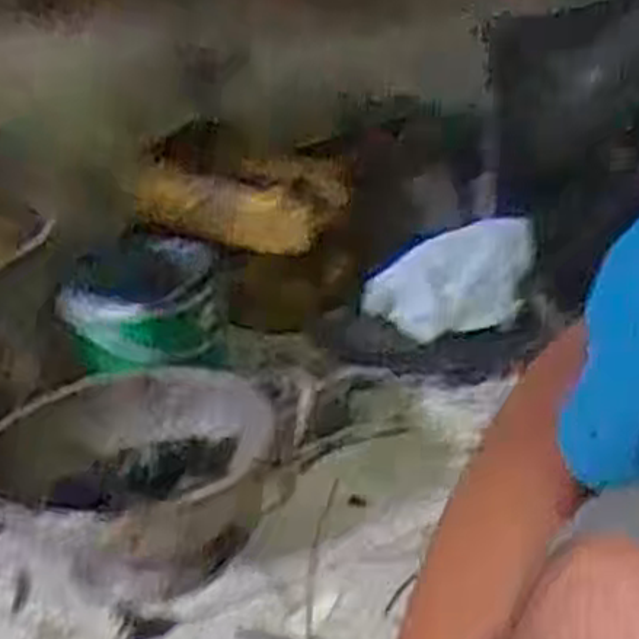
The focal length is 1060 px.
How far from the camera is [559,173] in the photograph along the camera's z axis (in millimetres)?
1436

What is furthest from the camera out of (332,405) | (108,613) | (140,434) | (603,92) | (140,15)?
(140,15)

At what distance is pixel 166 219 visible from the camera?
1414 mm

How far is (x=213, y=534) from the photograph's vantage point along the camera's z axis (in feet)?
3.54

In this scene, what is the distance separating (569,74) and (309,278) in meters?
0.44

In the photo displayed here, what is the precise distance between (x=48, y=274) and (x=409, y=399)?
43.0cm

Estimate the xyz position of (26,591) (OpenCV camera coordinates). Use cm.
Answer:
(-28.2, 26.5, 104.5)

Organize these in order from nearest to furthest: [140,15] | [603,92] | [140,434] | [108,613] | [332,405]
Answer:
[108,613] → [140,434] → [332,405] → [603,92] → [140,15]

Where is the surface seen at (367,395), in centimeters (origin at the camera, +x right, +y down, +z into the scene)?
(5.9, 9.2, 127.8)

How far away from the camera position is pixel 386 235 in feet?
4.88

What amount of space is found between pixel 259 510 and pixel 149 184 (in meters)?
0.52

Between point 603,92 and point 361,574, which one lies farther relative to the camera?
point 603,92

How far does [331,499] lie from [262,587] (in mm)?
143

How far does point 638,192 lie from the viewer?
1423mm

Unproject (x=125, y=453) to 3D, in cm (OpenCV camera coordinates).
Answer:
(-20.1, 14.2, 113.0)

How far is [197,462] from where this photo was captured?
1.09 meters

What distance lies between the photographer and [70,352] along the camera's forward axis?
1.21m

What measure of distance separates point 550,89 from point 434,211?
260 millimetres

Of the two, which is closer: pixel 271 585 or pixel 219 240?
pixel 271 585

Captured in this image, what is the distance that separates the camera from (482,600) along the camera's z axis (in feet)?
1.18

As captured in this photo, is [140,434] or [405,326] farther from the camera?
[405,326]

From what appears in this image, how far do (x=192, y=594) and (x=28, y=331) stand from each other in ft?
1.17

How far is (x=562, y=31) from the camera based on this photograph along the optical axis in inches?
55.57
